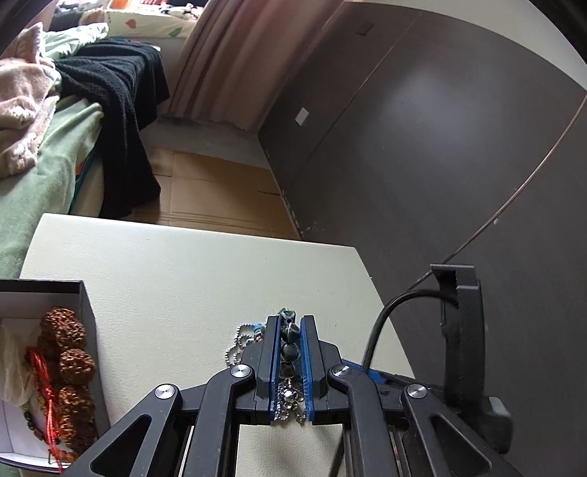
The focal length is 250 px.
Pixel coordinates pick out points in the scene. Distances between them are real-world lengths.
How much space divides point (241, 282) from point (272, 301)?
0.038 metres

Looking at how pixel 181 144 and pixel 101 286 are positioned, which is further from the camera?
pixel 181 144

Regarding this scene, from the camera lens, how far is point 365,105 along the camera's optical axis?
850 millimetres

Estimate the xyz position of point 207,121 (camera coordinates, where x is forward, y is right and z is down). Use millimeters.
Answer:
(1378, -543, -760)

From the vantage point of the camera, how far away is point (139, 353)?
14.7 cm

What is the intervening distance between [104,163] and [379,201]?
2.704 feet

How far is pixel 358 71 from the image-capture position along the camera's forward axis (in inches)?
34.91

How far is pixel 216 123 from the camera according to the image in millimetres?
1428

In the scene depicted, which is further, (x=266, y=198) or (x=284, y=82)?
(x=284, y=82)

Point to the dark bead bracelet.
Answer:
[290,341]

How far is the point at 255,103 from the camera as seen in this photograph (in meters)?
1.375

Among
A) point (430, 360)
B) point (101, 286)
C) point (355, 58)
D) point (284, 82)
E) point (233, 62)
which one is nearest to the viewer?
point (101, 286)

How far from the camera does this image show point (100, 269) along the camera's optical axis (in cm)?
16.9

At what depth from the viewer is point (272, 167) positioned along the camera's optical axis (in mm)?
1394

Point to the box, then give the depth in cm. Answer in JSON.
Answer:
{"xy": [83, 297], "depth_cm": 10.6}

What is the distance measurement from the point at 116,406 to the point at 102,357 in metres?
0.040

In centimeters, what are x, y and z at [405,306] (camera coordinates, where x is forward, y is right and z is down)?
(64.5, 32.7, 19.2)

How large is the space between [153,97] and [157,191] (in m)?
0.424

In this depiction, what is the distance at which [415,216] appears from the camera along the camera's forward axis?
0.658 m
